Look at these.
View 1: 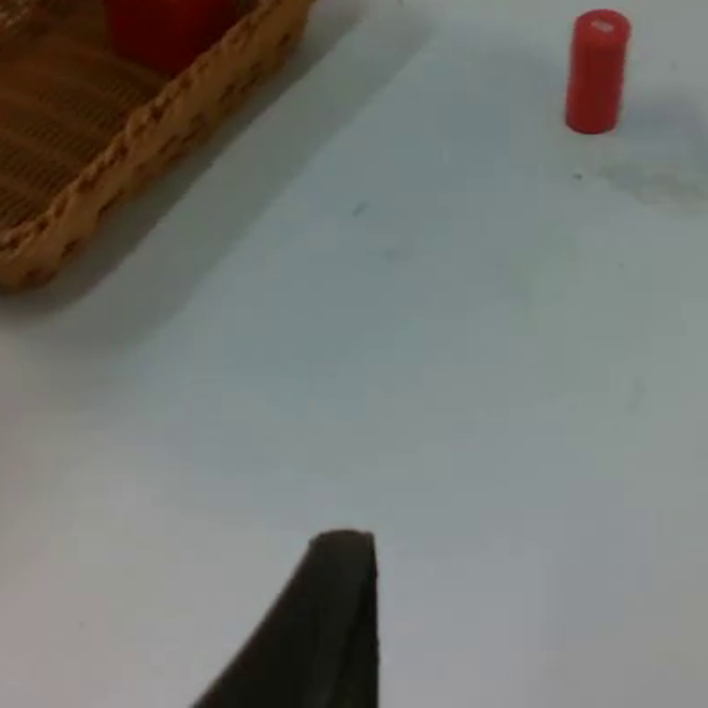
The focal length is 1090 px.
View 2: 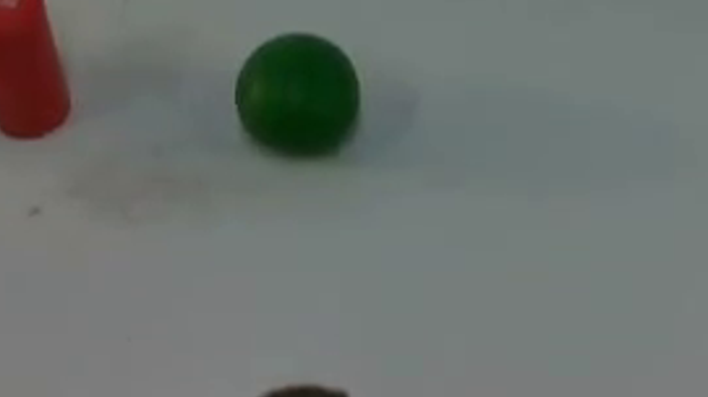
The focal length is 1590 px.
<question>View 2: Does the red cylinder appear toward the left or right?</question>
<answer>left</answer>
